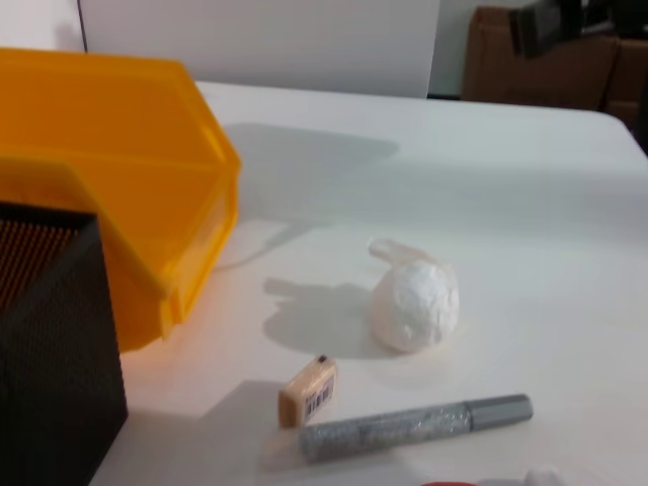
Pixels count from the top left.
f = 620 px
<question>The spot at pixel (627, 133) from the white paper ball seen at (414, 305), distance? Answer in m.</question>
<answer>0.412</answer>
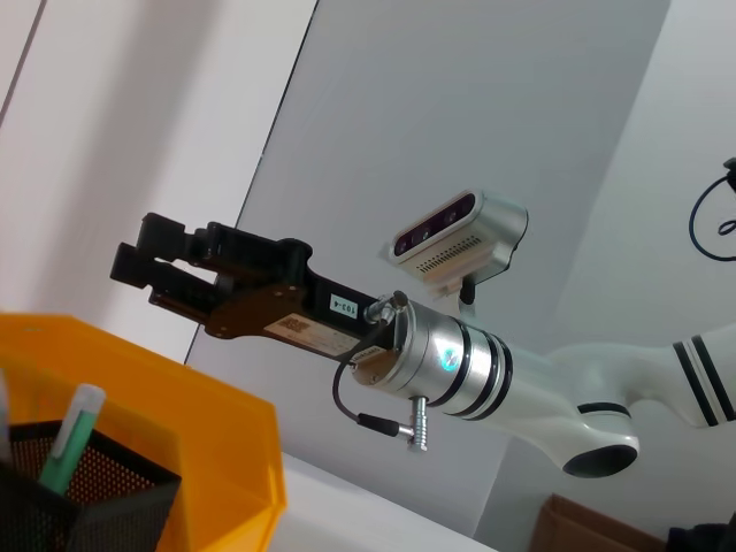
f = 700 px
<question>The spot at pixel (589, 498) from the trash can seen at (174, 403), distance? Answer in m.</question>
<answer>2.502</answer>
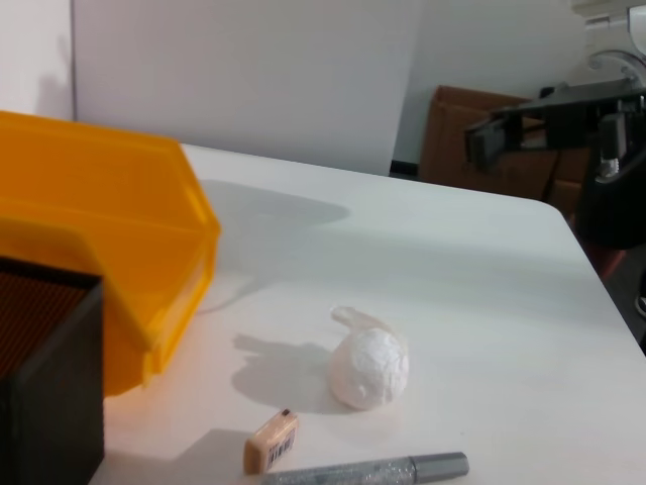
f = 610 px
<question>The spot at pixel (494, 49) from the paper ball seen at (370, 370), distance? Answer in m.</question>
<answer>2.531</answer>
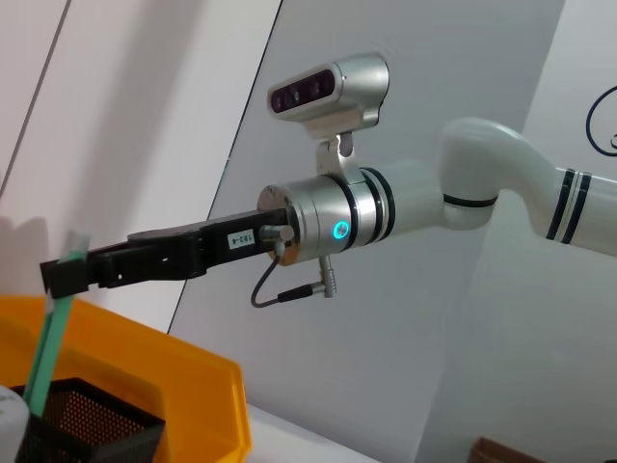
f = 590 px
<question>The stick seen at (45, 352) from the spot at pixel (556, 364), distance? Answer in m.</question>
<answer>2.648</answer>
